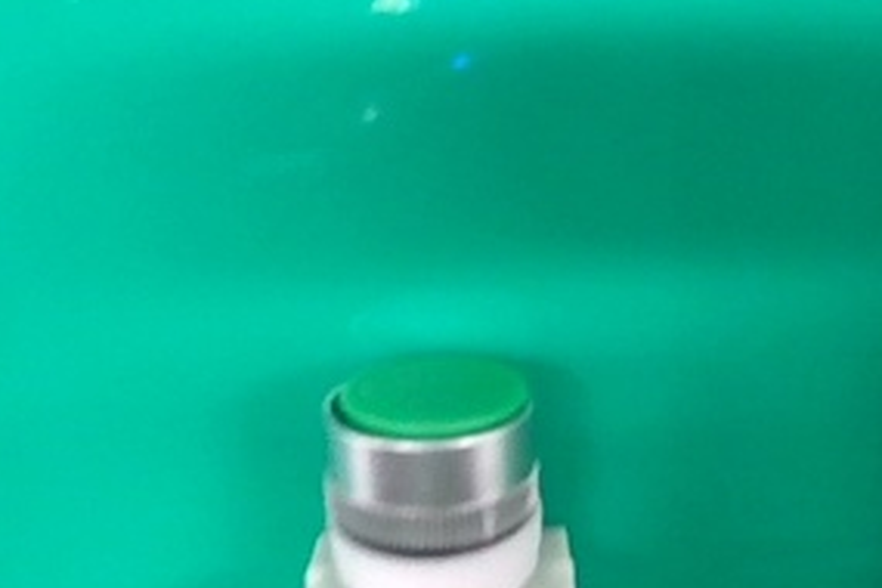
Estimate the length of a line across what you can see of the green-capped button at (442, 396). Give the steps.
Actual size ≈ 2.4 cm
Edge pixels: (341, 396), (527, 396)
Size in pixels = 527 − 341 = 186 px
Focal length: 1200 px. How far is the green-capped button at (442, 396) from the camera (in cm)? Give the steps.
Distance = focal length × actual size / size in pixels = 1200 × 2.4 / 186 = 15.5 cm
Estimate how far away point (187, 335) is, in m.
0.16
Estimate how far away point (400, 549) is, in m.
0.15
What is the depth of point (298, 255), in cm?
15.9
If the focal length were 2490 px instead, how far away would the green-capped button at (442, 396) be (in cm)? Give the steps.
Distance = focal length × actual size / size in pixels = 2490 × 2.4 / 186 = 32.1 cm
